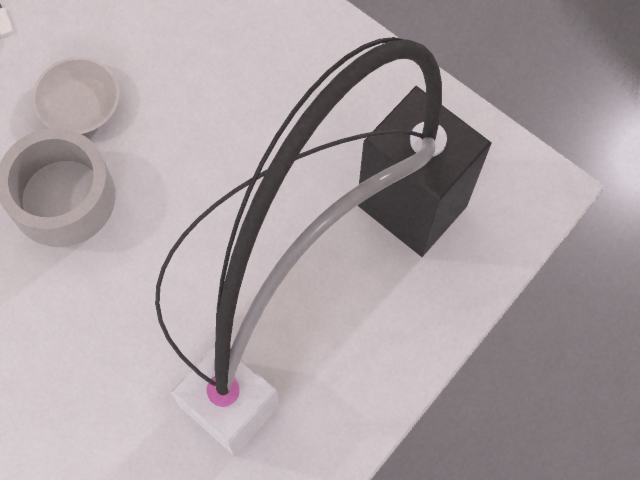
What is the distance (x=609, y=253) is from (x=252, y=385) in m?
1.123

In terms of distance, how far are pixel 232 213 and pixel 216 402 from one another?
8.13 inches

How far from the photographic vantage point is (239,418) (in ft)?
2.658

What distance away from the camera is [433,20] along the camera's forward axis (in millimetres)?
1944

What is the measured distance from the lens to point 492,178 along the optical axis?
0.961 meters

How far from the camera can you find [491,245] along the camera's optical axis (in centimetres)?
93.8

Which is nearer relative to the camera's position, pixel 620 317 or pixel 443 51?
pixel 620 317

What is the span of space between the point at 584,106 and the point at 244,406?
4.142 feet

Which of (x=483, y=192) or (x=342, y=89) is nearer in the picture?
(x=342, y=89)

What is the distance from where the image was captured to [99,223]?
929 mm

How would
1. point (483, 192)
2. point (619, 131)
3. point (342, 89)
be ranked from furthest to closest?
point (619, 131), point (483, 192), point (342, 89)

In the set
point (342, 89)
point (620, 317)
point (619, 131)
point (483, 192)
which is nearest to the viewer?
point (342, 89)

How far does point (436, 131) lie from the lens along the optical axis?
0.788m

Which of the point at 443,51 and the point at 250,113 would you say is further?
the point at 443,51

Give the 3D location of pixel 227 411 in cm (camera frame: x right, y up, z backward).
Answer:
(-7.4, -13.7, -81.2)

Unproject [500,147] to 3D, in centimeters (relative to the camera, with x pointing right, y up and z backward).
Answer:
(17.3, 8.8, -97.2)

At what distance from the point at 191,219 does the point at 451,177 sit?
0.265m

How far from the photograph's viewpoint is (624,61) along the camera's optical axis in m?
1.917

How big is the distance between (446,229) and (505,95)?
39.88 inches

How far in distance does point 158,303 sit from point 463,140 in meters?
0.274

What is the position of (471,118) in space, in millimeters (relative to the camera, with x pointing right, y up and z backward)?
(146, 117, -982)

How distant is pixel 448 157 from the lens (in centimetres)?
81.1

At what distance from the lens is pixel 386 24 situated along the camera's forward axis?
194.0 cm
